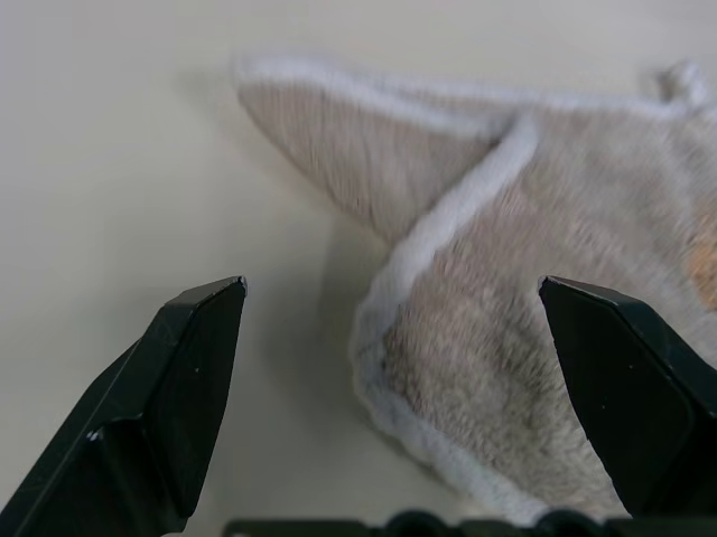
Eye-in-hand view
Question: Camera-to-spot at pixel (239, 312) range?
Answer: around 9.7 cm

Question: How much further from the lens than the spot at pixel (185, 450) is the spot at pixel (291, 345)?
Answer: around 4.8 cm

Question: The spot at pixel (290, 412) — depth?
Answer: around 10.6 cm

